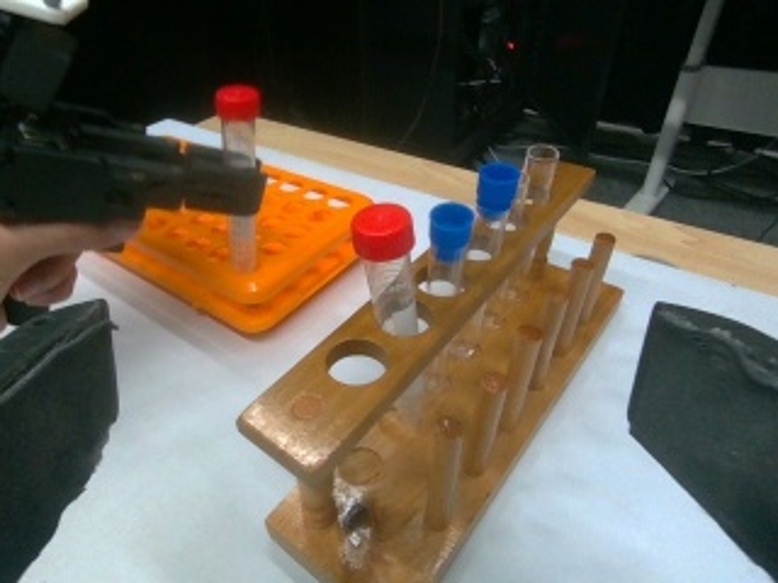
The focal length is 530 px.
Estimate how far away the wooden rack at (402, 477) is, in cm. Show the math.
Actual size ≈ 20.6 cm
Opposite edges: (283, 546), (608, 256)
Size in pixels = √((608 − 283)² + (546 − 256)²) = 436 px
Depth = focal length × actual size ÷ size in pixels = 530 × 20.6 ÷ 436 = 25.0 cm
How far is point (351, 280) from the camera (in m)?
0.370
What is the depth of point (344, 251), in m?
0.362
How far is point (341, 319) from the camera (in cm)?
33.9
